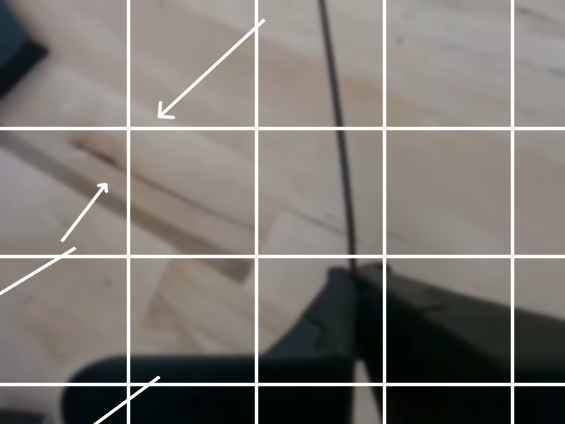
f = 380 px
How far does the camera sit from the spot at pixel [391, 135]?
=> Looks like 13.5 centimeters.
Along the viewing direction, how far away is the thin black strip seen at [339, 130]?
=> The depth is 14.0 centimeters.
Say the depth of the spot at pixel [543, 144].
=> Depth: 12.0 centimeters.
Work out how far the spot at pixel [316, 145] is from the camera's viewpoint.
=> Its depth is about 14.2 centimeters.
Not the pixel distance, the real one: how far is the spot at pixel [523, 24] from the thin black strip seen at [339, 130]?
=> Roughly 7.4 centimeters in a straight line.
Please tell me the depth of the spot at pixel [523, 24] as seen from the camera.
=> I'd estimate 12.4 centimeters.
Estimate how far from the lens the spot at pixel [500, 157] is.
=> About 12.4 centimeters from the camera.
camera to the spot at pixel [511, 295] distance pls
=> I'd estimate 12.1 centimeters.
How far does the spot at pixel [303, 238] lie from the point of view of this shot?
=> Estimated at 14.1 centimeters.
